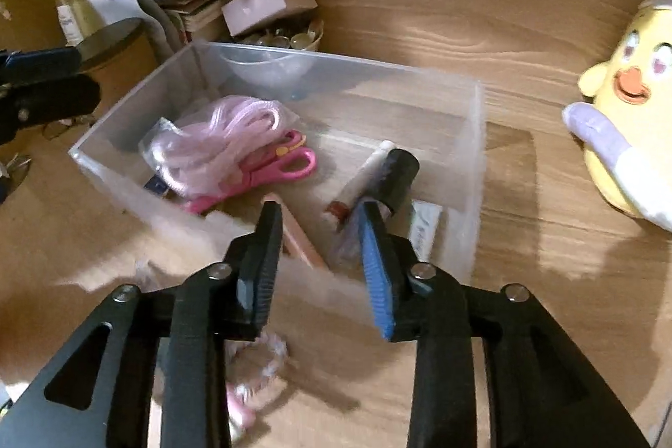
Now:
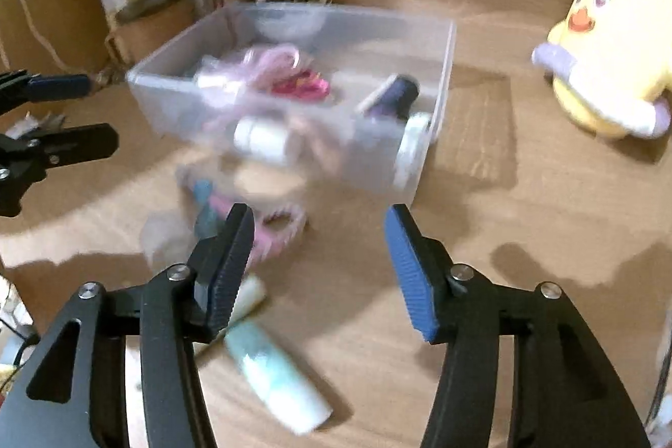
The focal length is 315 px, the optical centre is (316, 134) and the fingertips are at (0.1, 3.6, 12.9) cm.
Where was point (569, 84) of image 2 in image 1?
[612, 170]
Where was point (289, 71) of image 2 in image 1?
[268, 134]
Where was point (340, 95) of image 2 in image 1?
[330, 166]
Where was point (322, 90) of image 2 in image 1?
[307, 161]
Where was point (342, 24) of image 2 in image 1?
[334, 71]
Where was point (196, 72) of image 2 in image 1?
[152, 141]
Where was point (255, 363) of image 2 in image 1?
out of view
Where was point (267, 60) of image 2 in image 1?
[239, 123]
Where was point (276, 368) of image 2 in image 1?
out of view
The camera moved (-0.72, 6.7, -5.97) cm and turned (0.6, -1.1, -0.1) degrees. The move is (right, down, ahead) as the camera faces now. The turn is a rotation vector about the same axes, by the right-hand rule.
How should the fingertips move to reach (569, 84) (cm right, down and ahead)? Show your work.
Match in image 1: (612, 170)
Lens distortion: too large to triangulate
Depth ≈ 19.3 cm
Right of the camera ≈ 20.6 cm
Down from the camera ≈ -4.1 cm
Offset = (right, down, depth) − fingertips = (20.6, -4.1, 19.3) − (0.1, 3.6, 12.9) = (20.5, -7.7, 6.4) cm
Between the fingers? no
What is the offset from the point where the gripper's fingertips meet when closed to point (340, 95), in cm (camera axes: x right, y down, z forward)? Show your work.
Match in image 1: (330, 166)
Lens distortion: small
With the camera's turn undone = (330, 166) rotated by (-0.6, 1.1, 0.1) degrees = (336, 169)
Parallax in y = 169 − 95 = 74 px
Pixels from centre = 169 − 134 = 35 px
Depth = (focal length × move down − pixels from centre × move ahead) / parallax = (315 × 6.7 − 35 × (-5.97)) / 74 = (2110.5 − (-208.95)) / 74 = 2319.45 / 74 = 31.3 cm
Right of the camera = (x − centre x) × depth / focal length = (340 − 316) × 31.3 / 315 = 2.4 cm
Down from the camera = (y − centre y) × depth / focal length = (95 − 134) × 31.3 / 315 = -3.9 cm
Offset = (right, down, depth) − fingertips = (2.4, -3.9, 31.3) − (0.1, 3.6, 12.9) = (2.3, -7.5, 18.4) cm
Between the fingers? no
